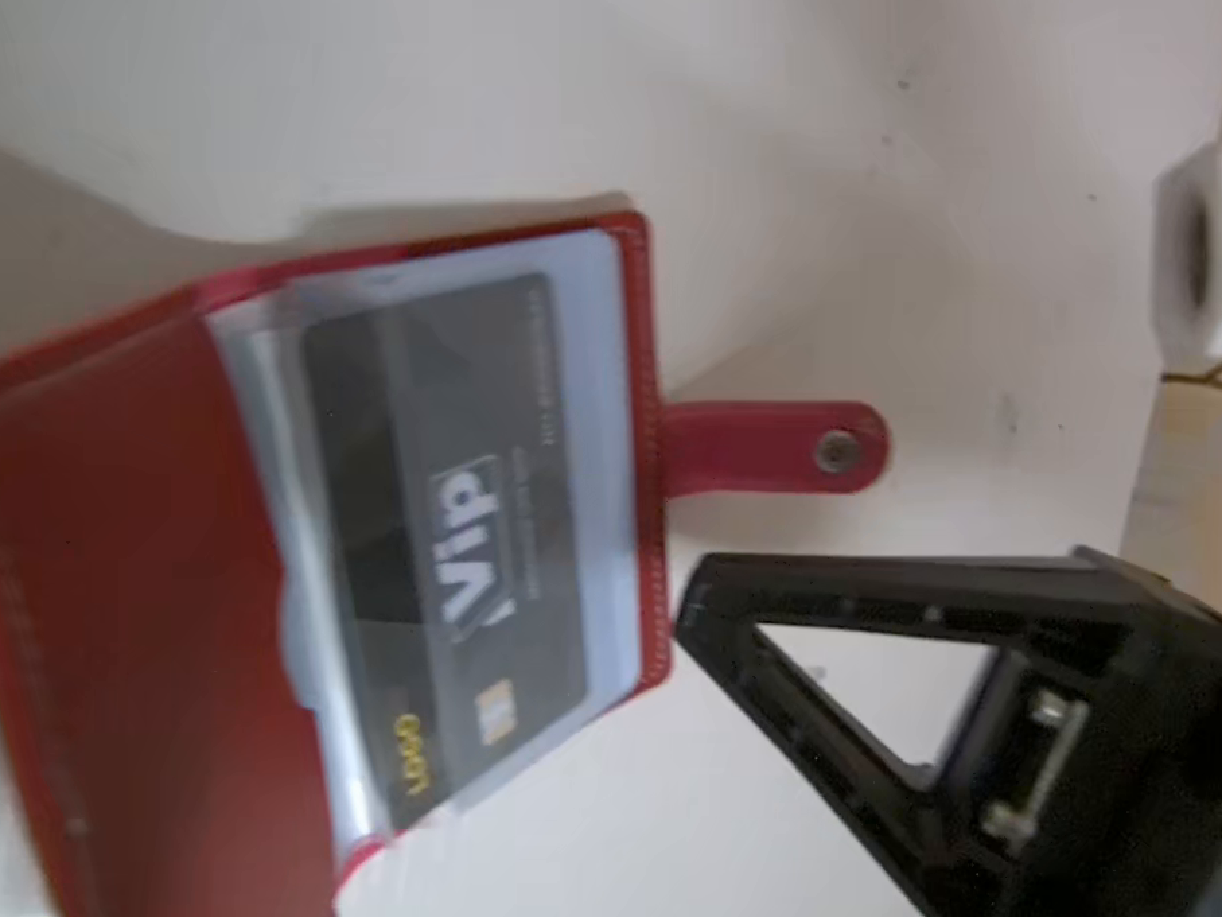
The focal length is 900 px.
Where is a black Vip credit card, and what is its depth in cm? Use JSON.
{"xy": [435, 372], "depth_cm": 15.6}
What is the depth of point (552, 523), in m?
0.183
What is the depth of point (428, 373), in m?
0.155
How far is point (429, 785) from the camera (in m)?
0.178
